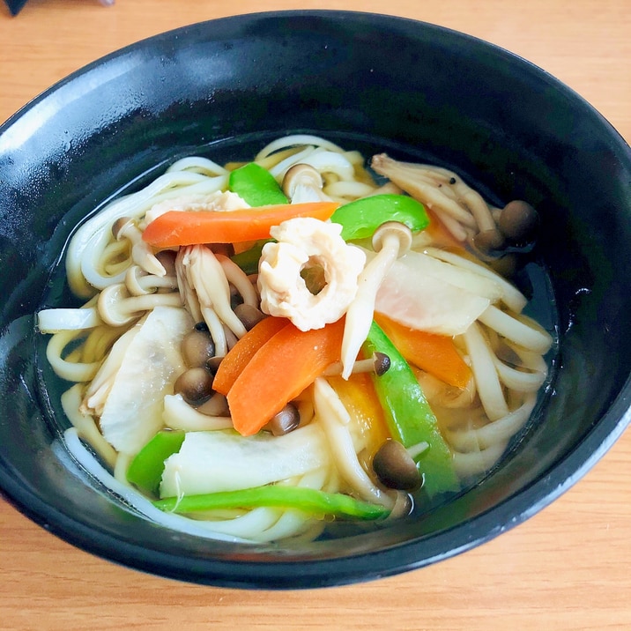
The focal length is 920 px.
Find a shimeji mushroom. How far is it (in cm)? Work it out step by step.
Pixel: (369, 288)
Endpoints: (343, 376), (396, 221)
Size in the image = sqrt((396 - 343)^2 + (376 - 221)^2) = 164 px
Actual size ≈ 4.7 cm
Depth = focal length * actual size / size in the image = 920 * 4.7 / 164 = 26.4 cm
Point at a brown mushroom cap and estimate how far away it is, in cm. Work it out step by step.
Pixel: (396, 467)
Endpoints: (380, 447), (414, 489)
Size in the image = sqrt((414 - 380)^2 + (489 - 447)^2) = 54 px
Actual size ≈ 1.4 cm
Depth = focal length * actual size / size in the image = 920 * 1.4 / 54 = 23.9 cm
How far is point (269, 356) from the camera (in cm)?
24.4
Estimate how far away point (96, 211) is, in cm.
30.6
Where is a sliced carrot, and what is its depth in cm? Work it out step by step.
Pixel: (227, 223)
Endpoints: (143, 235), (337, 207)
Size in the image = sqrt((337 - 143)^2 + (235 - 207)^2) = 196 px
Actual size ≈ 5.7 cm
Depth = focal length * actual size / size in the image = 920 * 5.7 / 196 = 26.8 cm
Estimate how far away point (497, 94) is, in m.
0.283
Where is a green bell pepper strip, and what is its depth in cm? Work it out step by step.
Pixel: (277, 499)
Endpoints: (155, 501), (389, 511)
Size in the image = sqrt((389 - 155)^2 + (511 - 501)^2) = 234 px
Actual size ≈ 6.0 cm
Depth = focal length * actual size / size in the image = 920 * 6.0 / 234 = 23.6 cm
